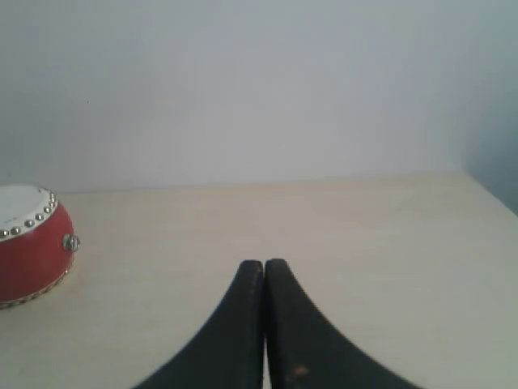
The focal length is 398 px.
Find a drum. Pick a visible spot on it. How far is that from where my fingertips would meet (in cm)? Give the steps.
Where the fingertips would meet: pixel (262, 292), depth ≈ 12.0 cm
Drum: pixel (32, 247), depth ≈ 44.6 cm
Ahead = object depth − fingertip depth = 44.6 − 12.0 = 32.6 cm
Right of the fingertips ≈ -25.0 cm
Down from the fingertips ≈ 4.1 cm
Total distance = √(ahead² + right² + down²) = √(32.6² + (-25.0)² + 4.1²) = 41.3 cm
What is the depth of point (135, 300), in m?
0.453
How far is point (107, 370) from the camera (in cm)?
37.5
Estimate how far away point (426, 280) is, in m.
0.470
